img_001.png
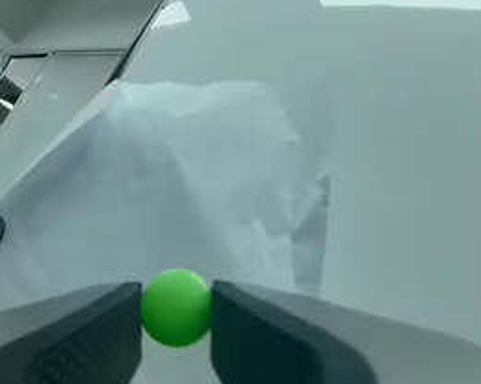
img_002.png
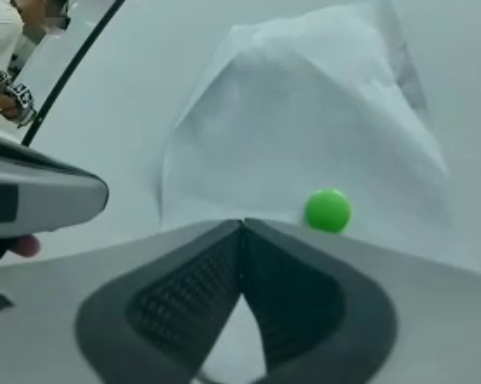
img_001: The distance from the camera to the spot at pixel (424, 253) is 7.2 inches.
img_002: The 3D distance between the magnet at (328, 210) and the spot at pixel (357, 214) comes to 0.8 inches.
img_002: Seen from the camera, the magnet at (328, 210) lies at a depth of 6.7 inches.
